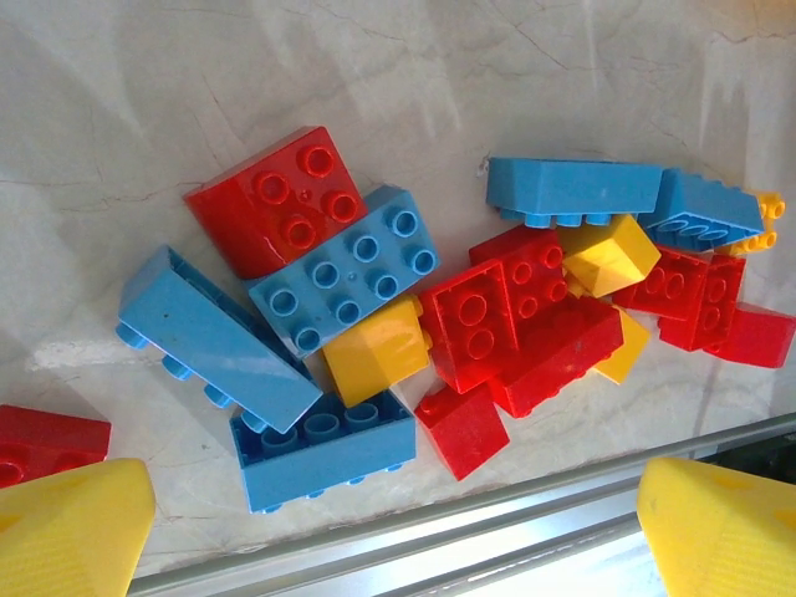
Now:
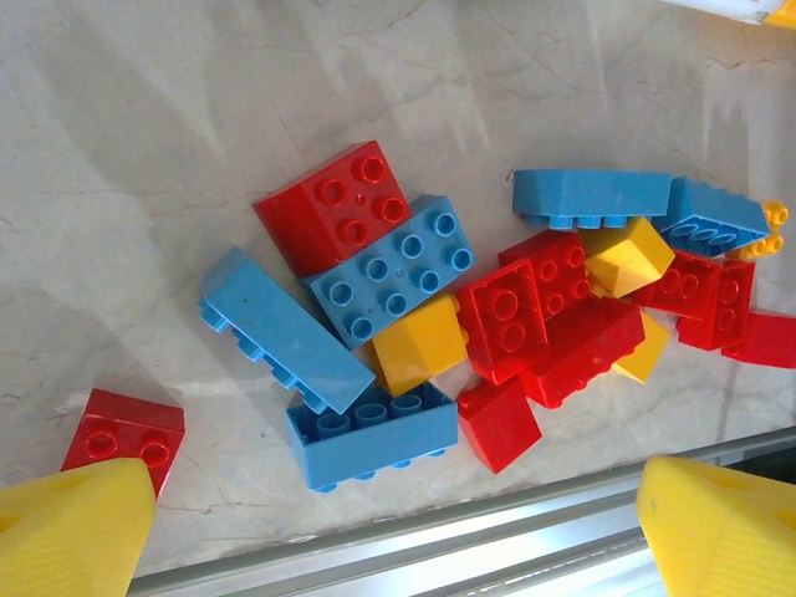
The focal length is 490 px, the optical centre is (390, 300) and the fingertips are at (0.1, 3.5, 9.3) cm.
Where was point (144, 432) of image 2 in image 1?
[59, 456]
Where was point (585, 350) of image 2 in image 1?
[559, 356]
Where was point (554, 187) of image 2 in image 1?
[530, 182]
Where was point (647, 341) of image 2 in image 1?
[625, 345]
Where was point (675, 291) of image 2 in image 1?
[659, 290]
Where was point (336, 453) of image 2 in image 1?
[280, 473]
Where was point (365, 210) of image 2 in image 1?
[311, 208]
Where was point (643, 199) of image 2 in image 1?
[630, 195]
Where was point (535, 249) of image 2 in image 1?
[508, 248]
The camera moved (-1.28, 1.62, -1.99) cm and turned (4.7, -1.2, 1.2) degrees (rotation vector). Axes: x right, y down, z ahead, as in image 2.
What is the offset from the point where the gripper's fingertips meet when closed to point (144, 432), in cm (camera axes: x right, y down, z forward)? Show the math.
Match in image 1: (59, 456)
Lens distortion: small
Corrected for the turn = (59, 456) rotated by (-4.7, 1.2, -1.2) degrees = (68, 506)
Disparity in x = 68 - 144 = -76 px
Pixels from centre = 68 - 390 = -322 px
Depth = (focal length * move right - pixels from centre * move ahead) / disparity = (490 * (-1.28) - (-322) * (-1.99)) / (-76) = (-627.2 - 640.78) / (-76) = -1267.98 / (-76) = 16.7 cm
Right of the camera: about -8.5 cm
Down from the camera: about 4.6 cm
Offset = (right, down, depth) - fingertips = (-8.5, 4.6, 16.7) - (0.1, 3.5, 9.3) = (-8.6, 1.1, 7.4) cm
Between the fingers? no
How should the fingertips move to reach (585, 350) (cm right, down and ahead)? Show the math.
Match in image 1: (559, 356)
Lens distortion: small
Corrected for the turn = (559, 356) rotated by (-4.7, 1.2, -1.2) degrees = (574, 394)
Disparity in y = 394 - 350 = 44 px
Pixels from centre = 394 - 300 = 94 px
Depth = (focal length * move down - pixels from centre * move ahead) / disparity = (490 * 1.62 - 94 * (-1.99)) / 44 = (793.8 - (-187.06)) / 44 = 980.86 / 44 = 22.3 cm
Right of the camera = (x - centre x) * depth / focal length = (585 - 390) * 22.3 / 490 = 8.9 cm
Down from the camera = (y - centre y) * depth / focal length = (350 - 300) * 22.3 / 490 = 2.3 cm
Offset = (right, down, depth) - fingertips = (8.9, 2.3, 22.3) - (0.1, 3.5, 9.3) = (8.8, -1.2, 13.0) cm
Between the fingers? no
